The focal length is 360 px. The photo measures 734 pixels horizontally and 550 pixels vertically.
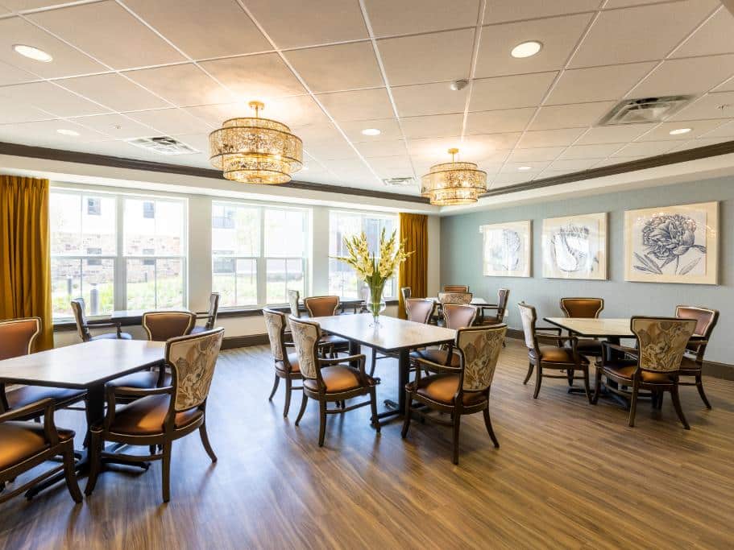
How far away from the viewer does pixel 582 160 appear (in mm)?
4815

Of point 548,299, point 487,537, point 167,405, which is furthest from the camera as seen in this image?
point 548,299

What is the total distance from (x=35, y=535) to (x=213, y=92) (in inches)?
117

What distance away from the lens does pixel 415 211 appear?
7.85 metres

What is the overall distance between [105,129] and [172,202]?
2.28m

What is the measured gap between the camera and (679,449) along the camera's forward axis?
2.86 metres

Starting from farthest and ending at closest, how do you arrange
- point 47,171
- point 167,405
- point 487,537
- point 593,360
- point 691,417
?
point 593,360 → point 47,171 → point 691,417 → point 167,405 → point 487,537

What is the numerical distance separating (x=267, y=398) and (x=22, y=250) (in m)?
3.75

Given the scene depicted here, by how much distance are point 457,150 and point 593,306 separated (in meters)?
2.88

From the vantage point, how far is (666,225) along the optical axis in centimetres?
509

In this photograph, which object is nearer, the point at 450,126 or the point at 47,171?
the point at 450,126

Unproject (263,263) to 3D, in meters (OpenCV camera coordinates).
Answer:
(-1.93, -0.21, 6.65)

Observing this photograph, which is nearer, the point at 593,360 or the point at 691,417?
the point at 691,417

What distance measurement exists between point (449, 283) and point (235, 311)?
4.82m

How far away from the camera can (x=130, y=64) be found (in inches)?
93.5

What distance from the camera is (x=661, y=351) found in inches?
125

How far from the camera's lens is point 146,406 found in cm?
237

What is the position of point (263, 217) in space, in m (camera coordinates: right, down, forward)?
(-1.93, -1.06, 6.65)

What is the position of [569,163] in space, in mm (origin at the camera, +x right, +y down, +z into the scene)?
(2741, -1511, 4970)

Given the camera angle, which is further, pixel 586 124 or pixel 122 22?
pixel 586 124

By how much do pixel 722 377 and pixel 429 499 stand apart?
486cm

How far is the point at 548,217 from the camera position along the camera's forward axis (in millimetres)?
6491

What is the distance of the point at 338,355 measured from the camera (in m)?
5.15
